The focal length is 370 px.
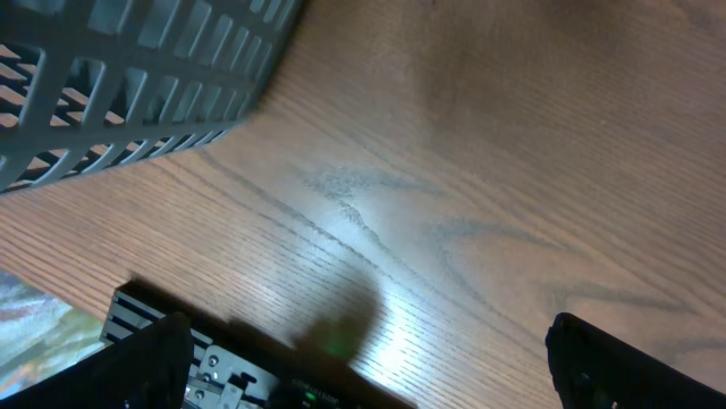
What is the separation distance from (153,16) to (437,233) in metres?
0.241

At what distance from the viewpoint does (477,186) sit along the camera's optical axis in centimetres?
29.9

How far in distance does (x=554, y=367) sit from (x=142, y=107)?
0.190 meters

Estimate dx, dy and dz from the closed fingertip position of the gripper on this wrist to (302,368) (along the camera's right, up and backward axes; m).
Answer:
(-0.058, -0.120, -0.251)

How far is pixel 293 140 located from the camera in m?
0.312

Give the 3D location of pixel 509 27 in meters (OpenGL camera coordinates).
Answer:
(0.109, 0.134, -0.276)

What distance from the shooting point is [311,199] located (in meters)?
0.319

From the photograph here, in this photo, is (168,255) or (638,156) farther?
(168,255)

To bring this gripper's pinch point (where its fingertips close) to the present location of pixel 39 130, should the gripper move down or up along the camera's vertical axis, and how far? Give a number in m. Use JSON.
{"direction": "up", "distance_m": 0.060}

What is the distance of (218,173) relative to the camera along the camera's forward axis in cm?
32.5

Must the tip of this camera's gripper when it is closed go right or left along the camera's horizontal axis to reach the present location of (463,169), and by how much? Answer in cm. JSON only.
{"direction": "right", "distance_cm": 8.1}

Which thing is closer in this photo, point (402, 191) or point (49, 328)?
point (402, 191)

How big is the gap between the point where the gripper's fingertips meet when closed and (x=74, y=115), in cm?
13.6

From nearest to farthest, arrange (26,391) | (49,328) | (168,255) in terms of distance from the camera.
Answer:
1. (26,391)
2. (168,255)
3. (49,328)

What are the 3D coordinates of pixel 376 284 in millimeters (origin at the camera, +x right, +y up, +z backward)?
(10, -70, -325)

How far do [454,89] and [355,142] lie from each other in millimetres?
89

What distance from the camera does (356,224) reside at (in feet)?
1.042

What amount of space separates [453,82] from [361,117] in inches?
3.04

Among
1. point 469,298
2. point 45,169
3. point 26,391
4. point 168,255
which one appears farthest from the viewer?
point 168,255

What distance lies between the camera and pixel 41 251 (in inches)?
14.26

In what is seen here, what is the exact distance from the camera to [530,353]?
0.317 meters

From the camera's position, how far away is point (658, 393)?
60 mm

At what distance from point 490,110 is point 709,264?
21.0 centimetres

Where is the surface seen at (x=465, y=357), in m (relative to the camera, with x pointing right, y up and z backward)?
(0.089, -0.135, -0.325)

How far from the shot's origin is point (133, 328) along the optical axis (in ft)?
1.117

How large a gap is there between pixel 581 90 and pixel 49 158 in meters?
0.326
